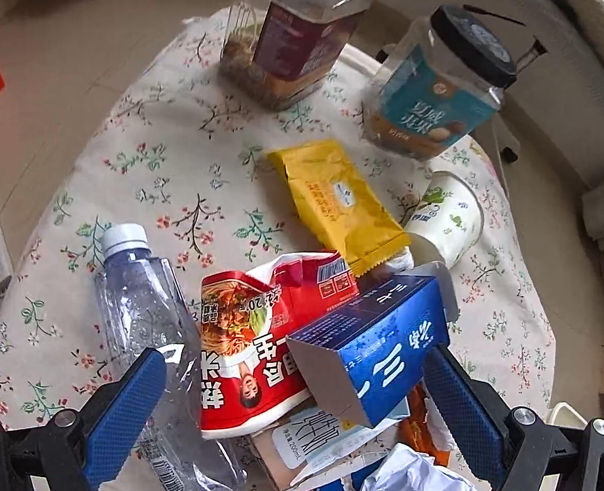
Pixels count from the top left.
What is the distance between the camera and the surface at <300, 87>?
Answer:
It's roughly 11.1 inches from the lens.
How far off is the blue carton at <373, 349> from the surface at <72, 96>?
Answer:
The distance is about 28.7 inches.
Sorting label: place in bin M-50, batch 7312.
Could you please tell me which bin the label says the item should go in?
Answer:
Bin M-50
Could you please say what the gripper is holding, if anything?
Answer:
The gripper's jaws are open and it does not appear to be holding anything.
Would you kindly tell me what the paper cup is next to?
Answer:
The paper cup is next to the yellow packet.
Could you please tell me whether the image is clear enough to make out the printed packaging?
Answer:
Yes, the image is reasonably clear and well lit, so the printed packaging can be made out.
